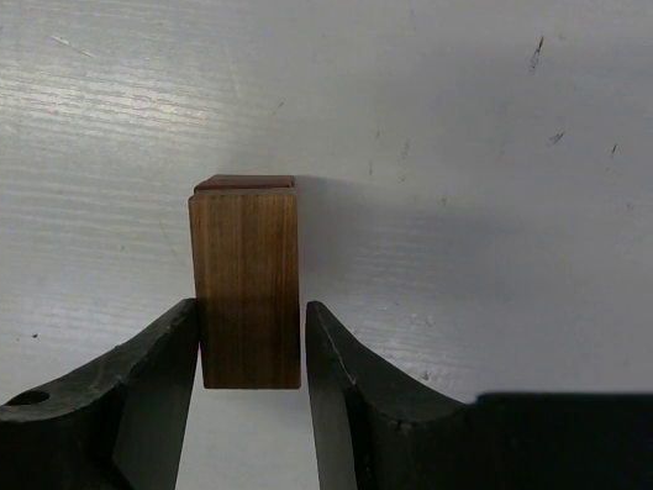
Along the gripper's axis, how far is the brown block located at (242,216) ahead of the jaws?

1.2 centimeters.

